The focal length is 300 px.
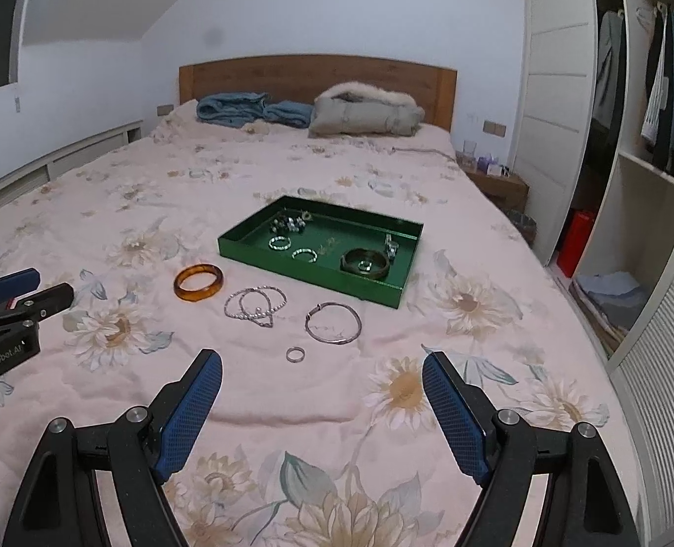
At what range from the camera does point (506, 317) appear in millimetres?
382

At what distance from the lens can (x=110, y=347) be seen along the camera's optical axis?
0.943ft

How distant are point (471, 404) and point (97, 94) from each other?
2.44 m

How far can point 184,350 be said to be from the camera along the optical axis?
1.013ft

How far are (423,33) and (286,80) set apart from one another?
927mm

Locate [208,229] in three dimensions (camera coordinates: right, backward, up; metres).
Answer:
(-0.245, -0.543, 0.085)

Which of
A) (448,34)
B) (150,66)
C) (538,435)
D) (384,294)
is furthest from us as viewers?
(150,66)

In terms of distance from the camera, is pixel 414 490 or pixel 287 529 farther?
pixel 414 490

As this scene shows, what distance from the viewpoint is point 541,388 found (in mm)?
278

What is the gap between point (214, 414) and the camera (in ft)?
0.82

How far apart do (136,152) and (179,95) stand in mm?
914

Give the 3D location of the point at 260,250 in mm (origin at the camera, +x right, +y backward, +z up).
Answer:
(-114, -442, 34)

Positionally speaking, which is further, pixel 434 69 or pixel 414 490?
pixel 434 69

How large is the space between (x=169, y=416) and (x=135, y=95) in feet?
8.68

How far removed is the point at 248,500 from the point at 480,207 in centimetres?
83.2

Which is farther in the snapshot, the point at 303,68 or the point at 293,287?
the point at 303,68

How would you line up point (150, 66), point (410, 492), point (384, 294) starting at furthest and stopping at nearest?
point (150, 66)
point (384, 294)
point (410, 492)

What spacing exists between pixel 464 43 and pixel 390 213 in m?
1.63

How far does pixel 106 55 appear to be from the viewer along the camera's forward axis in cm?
122.4

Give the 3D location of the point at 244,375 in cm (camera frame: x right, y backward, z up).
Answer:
(-9.5, -29.4, -10.7)

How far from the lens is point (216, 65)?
1581mm

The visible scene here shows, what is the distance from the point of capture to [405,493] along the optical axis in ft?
0.66

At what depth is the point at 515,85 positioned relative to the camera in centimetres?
146.2
